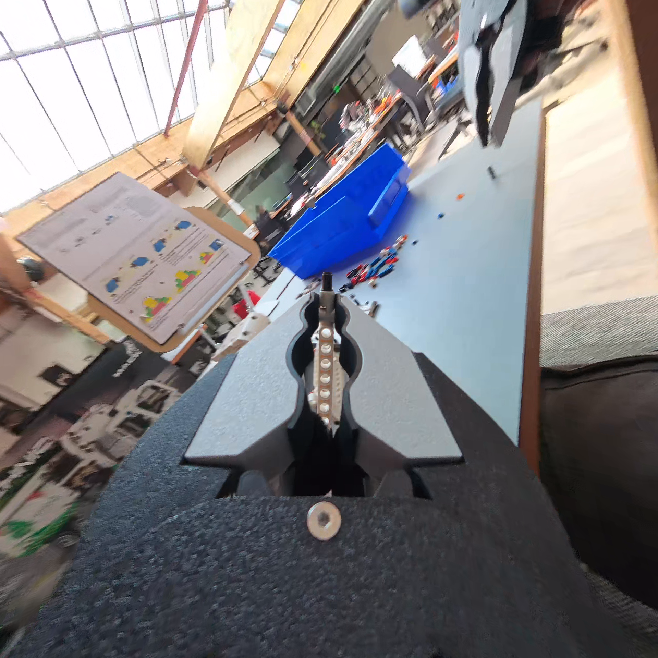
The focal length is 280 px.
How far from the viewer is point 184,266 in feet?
2.08

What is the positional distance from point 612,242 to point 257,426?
4.828ft

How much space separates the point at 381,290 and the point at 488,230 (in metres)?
0.14

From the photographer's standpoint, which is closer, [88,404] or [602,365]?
[602,365]

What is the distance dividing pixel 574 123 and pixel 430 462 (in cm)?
265.6

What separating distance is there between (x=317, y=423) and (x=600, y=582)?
0.61 m

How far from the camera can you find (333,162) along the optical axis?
485.0 centimetres

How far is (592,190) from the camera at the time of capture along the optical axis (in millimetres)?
1272

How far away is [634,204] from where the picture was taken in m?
1.07

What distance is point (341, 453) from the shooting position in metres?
0.10

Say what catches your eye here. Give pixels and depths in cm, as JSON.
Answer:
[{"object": "black pin", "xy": [326, 279], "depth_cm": 13.3}]

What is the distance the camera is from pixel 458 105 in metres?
2.73

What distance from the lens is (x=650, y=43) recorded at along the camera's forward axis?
0.45m

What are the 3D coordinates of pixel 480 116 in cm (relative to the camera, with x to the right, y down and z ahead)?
(18.3, -25.7, 33.3)

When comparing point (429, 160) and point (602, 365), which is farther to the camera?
point (429, 160)

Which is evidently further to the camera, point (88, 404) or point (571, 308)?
point (571, 308)

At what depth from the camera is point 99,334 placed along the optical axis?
4.29m

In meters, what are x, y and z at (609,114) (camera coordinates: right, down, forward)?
(1.596, -1.218, 1.569)
